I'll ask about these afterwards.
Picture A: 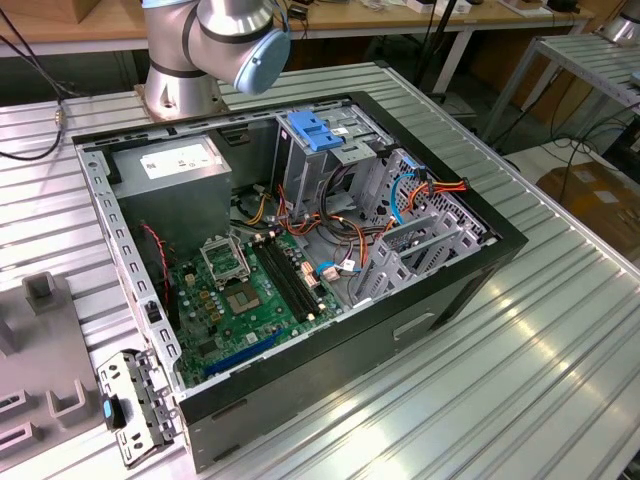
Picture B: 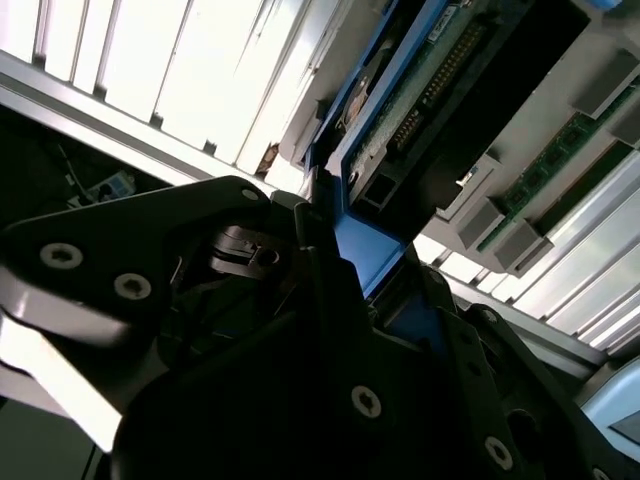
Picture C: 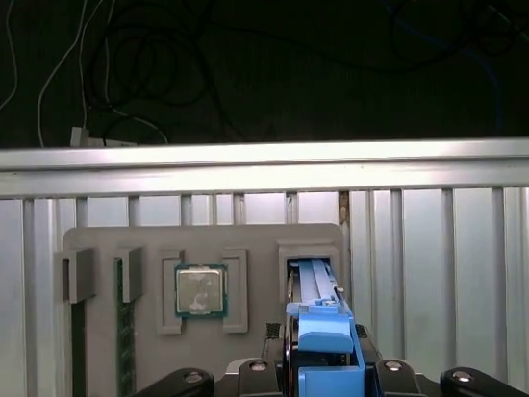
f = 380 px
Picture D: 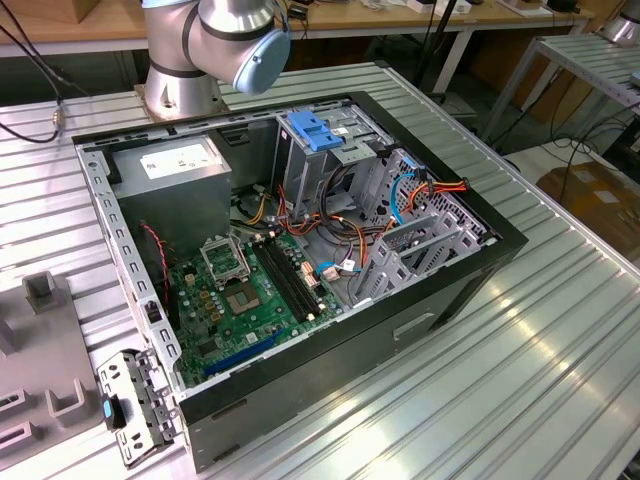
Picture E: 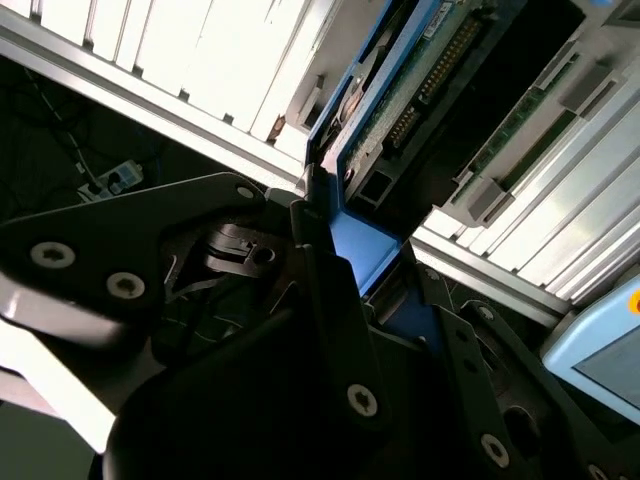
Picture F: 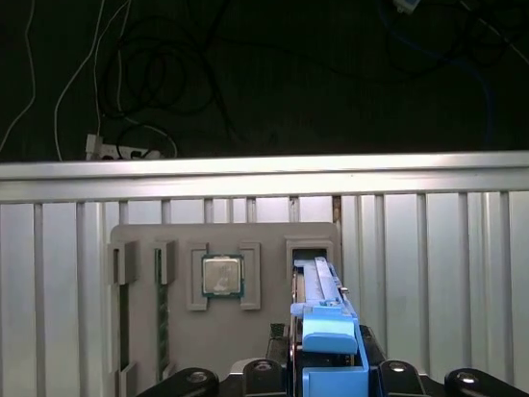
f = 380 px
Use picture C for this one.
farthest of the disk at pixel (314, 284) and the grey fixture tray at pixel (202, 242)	grey fixture tray
